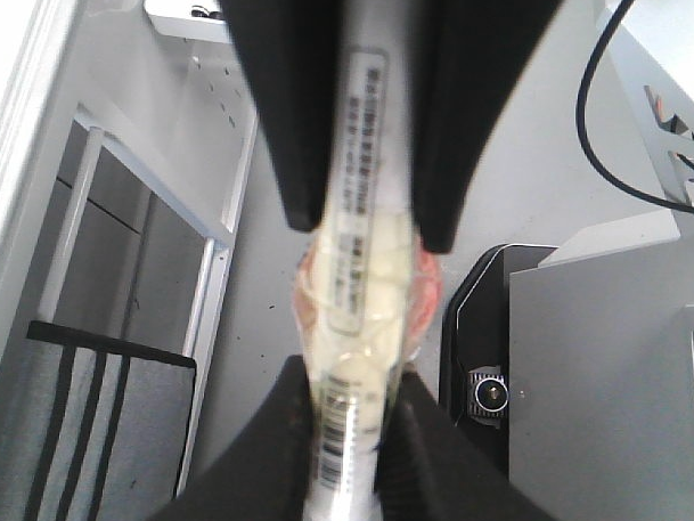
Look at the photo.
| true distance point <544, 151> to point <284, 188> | 114.9 centimetres |
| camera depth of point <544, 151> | 113.9 centimetres |
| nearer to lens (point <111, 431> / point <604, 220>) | point <111, 431> |
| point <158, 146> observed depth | 47.9 centimetres |
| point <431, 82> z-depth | 7.4 centimetres |
